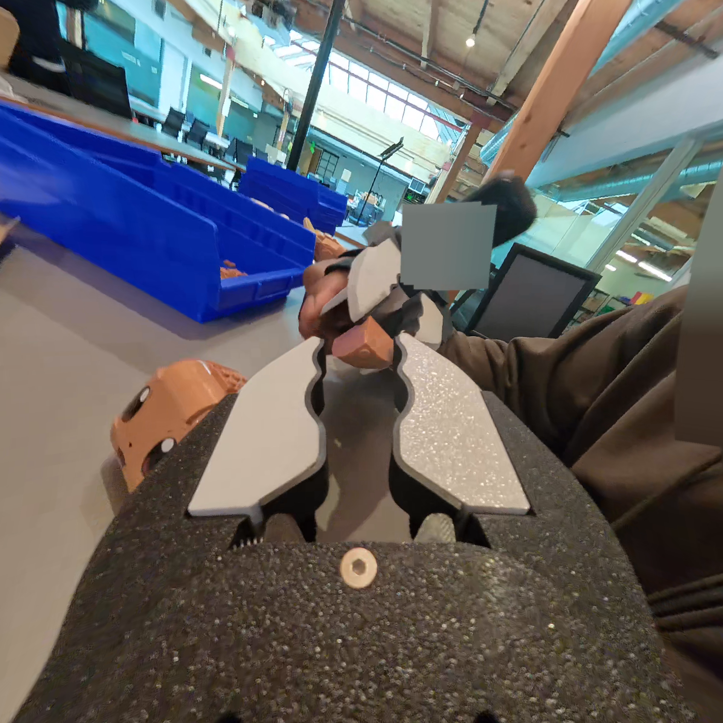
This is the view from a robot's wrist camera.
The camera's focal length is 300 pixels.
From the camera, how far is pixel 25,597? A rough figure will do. 11 centimeters.
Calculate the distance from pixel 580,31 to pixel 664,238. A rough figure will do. 426 centimeters.
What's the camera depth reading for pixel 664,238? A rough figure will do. 413 centimeters.
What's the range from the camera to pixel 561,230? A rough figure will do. 378 centimeters.
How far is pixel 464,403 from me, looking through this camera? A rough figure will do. 9 centimeters.
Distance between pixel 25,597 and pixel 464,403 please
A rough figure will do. 17 centimeters.
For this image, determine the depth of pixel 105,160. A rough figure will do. 40 centimeters.
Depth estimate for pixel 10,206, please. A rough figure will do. 32 centimeters.
